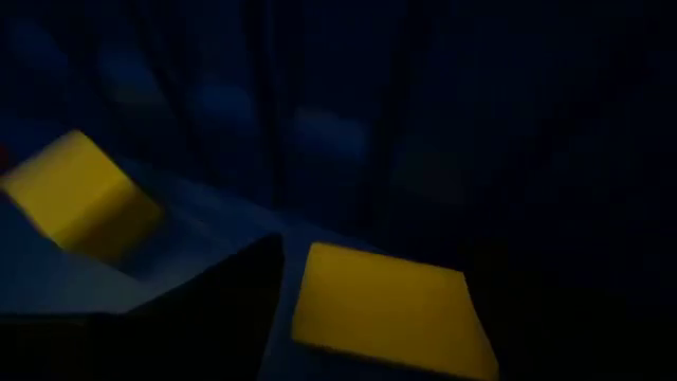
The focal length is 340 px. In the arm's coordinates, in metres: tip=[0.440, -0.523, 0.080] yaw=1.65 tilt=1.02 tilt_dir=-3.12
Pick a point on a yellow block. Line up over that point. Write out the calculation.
Yellow block: at (386, 308)
Where the gripper would land: (374, 250)
Error right in the picture ~ 0.004 m
Error up in the picture ~ -0.017 m
Picture right, in the arm's axes = (cos(yaw), sin(yaw)) = (cos(1.65), sin(1.65)) = (-0.079, 0.997)
Picture up, in the arm's axes = (-sin(yaw), cos(yaw)) = (-0.997, -0.079)
Move = error right * picture right + error up * picture up = 0.004 * (-0.079, 0.997) + (-0.017) * (-0.997, -0.079) = (0.017, 0.005) m
New position = tip + move = (0.440, -0.523) + (0.017, 0.005) = (0.457, -0.518) m
Length of the move = sqrt(0.017**2 + 0.005**2) = 0.018 m
Lined up before moving (within 0.02 m)? 0.018 < 0.02, so yes
